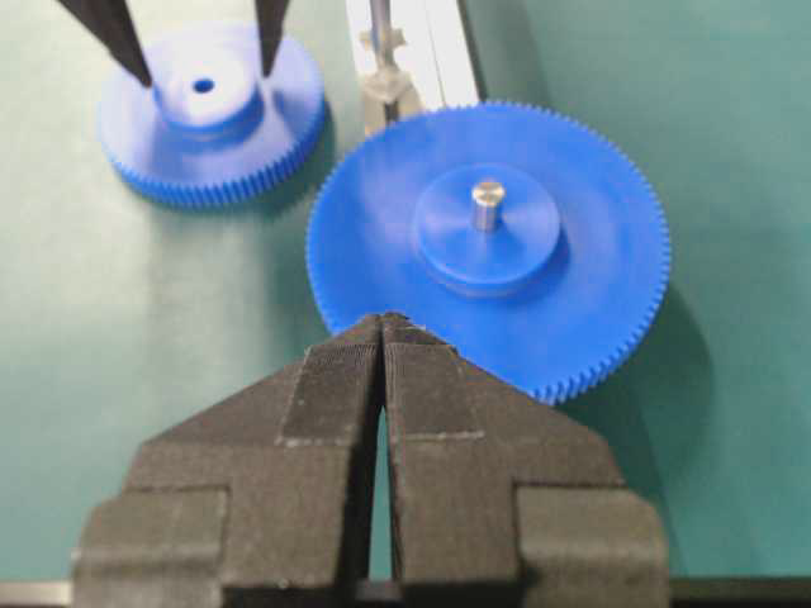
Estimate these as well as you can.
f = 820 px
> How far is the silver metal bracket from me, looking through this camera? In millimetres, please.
447 mm.
